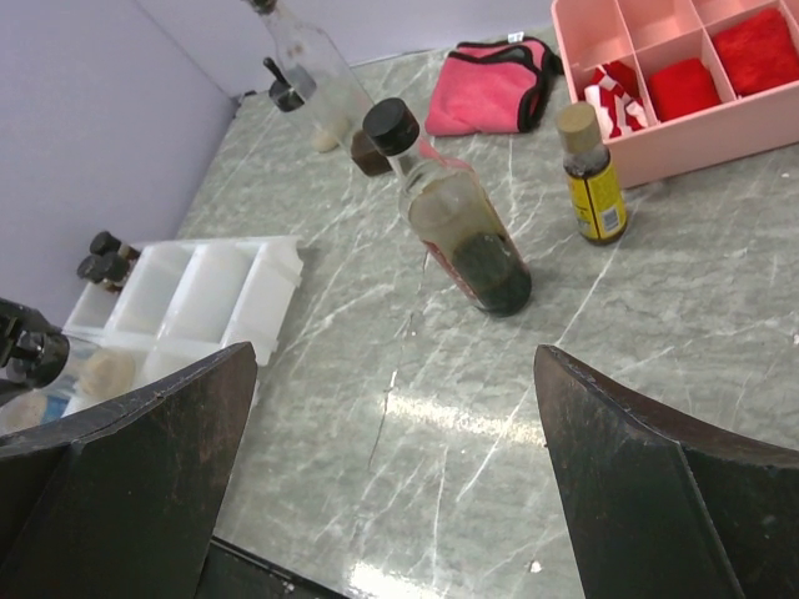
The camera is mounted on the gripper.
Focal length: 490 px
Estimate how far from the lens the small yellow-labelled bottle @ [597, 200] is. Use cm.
41.4 centimeters

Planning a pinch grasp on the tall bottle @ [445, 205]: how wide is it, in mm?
58 millimeters

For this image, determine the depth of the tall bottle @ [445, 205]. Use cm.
35.0 centimeters

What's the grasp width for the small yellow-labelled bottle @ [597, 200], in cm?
3.6 centimeters

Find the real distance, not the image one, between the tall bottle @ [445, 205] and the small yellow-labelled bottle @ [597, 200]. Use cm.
14.9 centimeters

